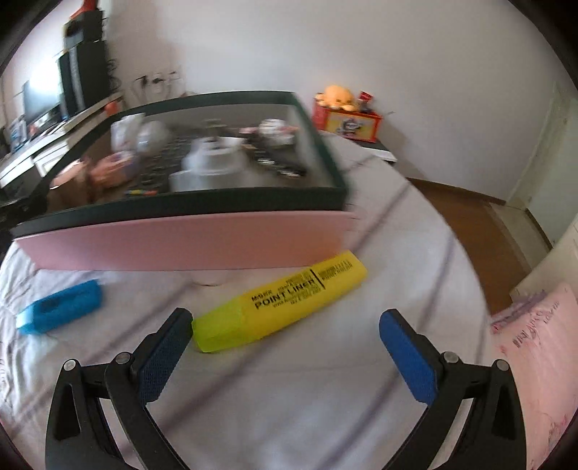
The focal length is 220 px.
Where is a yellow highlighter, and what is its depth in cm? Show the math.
Location: (266, 309)
Endpoints: (270, 283), (289, 324)
Size in pixels = √((289 − 270)² + (324 − 283)²) = 45 px
Physical size ≈ 2.4 cm
Depth = focal length × physical size / size in pixels = 220 × 2.4 / 45 = 11.7 cm
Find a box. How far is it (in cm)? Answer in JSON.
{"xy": [356, 126], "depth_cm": 96.1}
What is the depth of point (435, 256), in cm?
15.2
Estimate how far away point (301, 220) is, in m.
0.114
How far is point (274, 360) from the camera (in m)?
0.102
